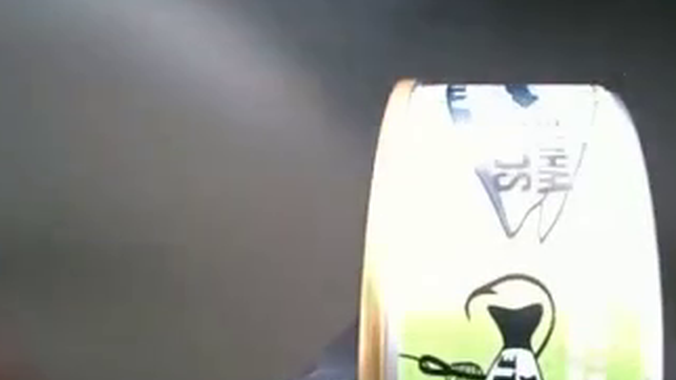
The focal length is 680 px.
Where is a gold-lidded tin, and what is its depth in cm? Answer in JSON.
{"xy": [513, 326], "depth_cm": 7.1}
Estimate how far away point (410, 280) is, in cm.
7.4
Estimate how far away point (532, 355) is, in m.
0.071
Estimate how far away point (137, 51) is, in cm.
38.8
